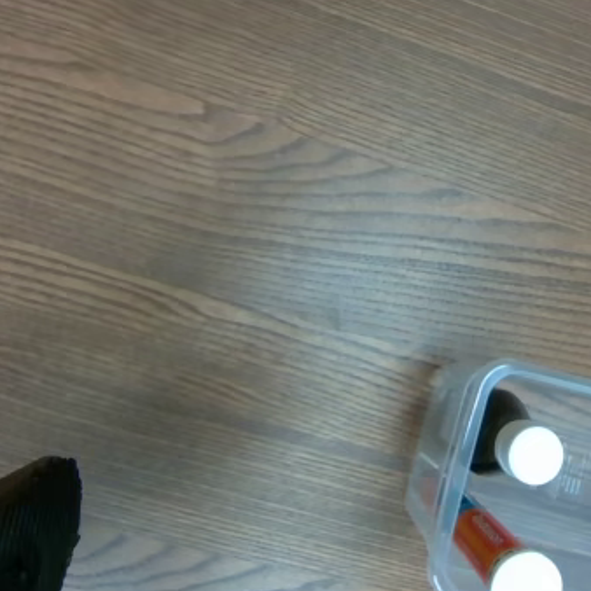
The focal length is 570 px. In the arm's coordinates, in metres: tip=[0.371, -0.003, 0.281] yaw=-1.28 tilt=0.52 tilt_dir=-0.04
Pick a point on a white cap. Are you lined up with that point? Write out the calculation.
White cap: at (527, 444)
Spot straight below the gripper: (266, 355)
Offset right in the image ≈ 0.126 m
Offset up in the image ≈ -0.037 m
Image right, in the arm's axes = (cos(yaw), sin(yaw)) = (cos(-1.28), sin(-1.28)) = (0.287, -0.958)
Image up, in the arm's axes = (-sin(yaw), cos(yaw)) = (0.958, 0.287)
Move = offset right · image right + offset up · image up = 0.126 · (0.287, -0.958) + (-0.037) · (0.958, 0.287) = (0.001, -0.131) m
Target = tip + move = (0.371, -0.003) + (0.001, -0.131) = (0.372, -0.134) m
Length of the move = √(0.001² + (-0.131)²) = 0.131 m
Lined up (within 0.02 m)? 0.131 ≥ 0.02, so no
